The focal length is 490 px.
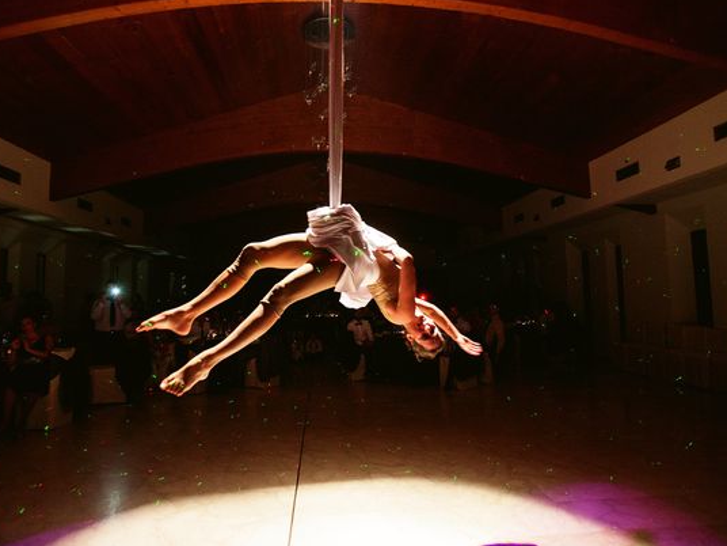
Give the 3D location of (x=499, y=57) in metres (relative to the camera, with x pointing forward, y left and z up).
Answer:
(5.19, -1.43, 2.26)

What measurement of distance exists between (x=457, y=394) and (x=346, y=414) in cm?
173

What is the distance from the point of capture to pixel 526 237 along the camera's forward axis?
1034 centimetres

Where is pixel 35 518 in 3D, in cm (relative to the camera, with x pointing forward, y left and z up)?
(271, 183, -137)

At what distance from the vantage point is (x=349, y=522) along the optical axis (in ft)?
9.00

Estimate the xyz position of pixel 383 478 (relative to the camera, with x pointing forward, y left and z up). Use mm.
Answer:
(3413, -133, -1414)

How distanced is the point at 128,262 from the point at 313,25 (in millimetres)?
8642

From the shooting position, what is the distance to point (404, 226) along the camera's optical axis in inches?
544

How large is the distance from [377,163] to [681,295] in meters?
5.46

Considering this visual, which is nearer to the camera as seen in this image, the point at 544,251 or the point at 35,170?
the point at 35,170

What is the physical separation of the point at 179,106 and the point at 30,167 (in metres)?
2.22

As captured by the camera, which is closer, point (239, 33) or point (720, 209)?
point (239, 33)

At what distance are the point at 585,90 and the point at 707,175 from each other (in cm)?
166

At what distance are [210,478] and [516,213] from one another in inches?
332

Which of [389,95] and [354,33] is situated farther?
[389,95]

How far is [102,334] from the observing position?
710 centimetres

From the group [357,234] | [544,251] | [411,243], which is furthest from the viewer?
[411,243]

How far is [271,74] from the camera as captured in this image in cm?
583

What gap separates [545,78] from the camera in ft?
17.9

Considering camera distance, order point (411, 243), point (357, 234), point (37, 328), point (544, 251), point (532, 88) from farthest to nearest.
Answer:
point (411, 243)
point (544, 251)
point (532, 88)
point (37, 328)
point (357, 234)

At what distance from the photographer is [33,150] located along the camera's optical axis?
6.35 m

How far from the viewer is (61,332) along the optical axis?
837 cm

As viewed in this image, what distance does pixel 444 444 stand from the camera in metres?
4.17
